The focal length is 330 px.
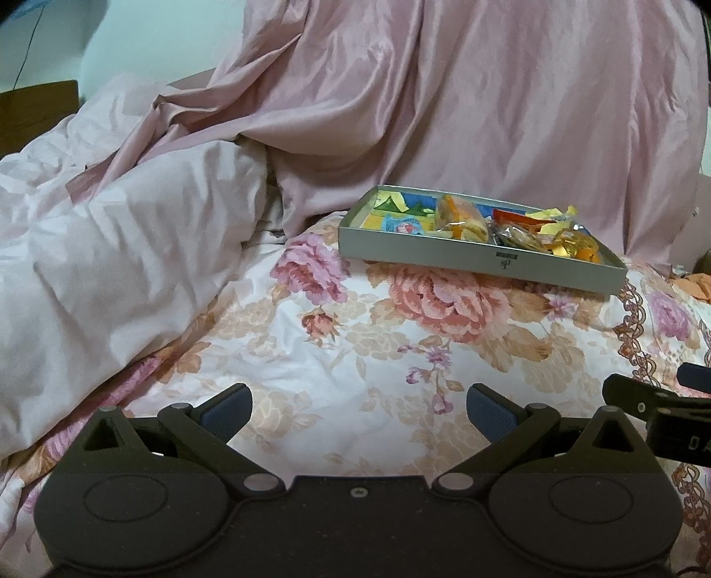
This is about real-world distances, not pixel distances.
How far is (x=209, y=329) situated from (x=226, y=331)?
0.067 ft

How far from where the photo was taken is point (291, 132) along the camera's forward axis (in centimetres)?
39.8

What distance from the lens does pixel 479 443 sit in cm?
23.8

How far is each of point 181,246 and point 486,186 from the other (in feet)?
1.832

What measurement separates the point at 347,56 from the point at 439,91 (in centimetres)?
20.6

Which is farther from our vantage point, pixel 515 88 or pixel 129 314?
pixel 515 88

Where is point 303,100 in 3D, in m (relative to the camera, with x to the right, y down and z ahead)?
(-0.097, -0.357, 0.490)

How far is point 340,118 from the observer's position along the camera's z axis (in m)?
0.421

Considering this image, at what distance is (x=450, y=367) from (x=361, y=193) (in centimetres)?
36.5

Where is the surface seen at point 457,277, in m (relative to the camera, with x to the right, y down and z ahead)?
(0.114, -0.034, 0.372)

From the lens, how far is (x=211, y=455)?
2.60 inches

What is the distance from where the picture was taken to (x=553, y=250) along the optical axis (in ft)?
1.122

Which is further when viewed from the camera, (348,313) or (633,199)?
(633,199)

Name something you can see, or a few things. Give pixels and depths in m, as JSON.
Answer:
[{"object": "rumpled pale pink duvet", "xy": [111, 249], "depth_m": 0.219}, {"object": "shallow grey box", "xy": [467, 257], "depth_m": 0.331}]

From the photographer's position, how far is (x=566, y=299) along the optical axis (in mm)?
342

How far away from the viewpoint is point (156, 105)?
38.2cm

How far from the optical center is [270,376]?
11.34 inches

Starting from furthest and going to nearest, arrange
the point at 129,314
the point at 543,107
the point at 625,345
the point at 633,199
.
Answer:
the point at 633,199 → the point at 543,107 → the point at 625,345 → the point at 129,314
